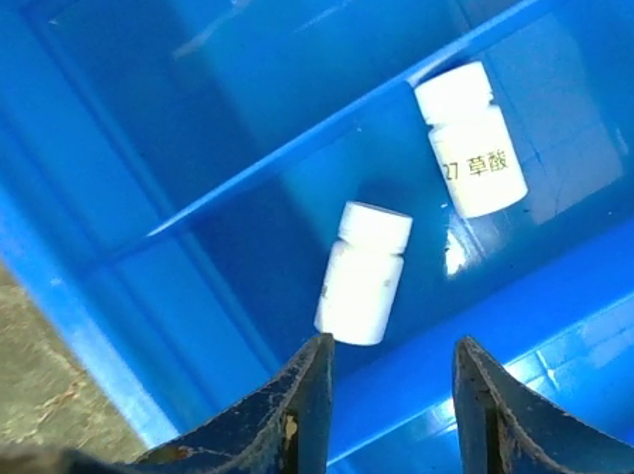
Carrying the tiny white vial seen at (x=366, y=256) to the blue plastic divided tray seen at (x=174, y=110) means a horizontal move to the left in the frame.
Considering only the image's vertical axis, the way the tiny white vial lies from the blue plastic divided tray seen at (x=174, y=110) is down.
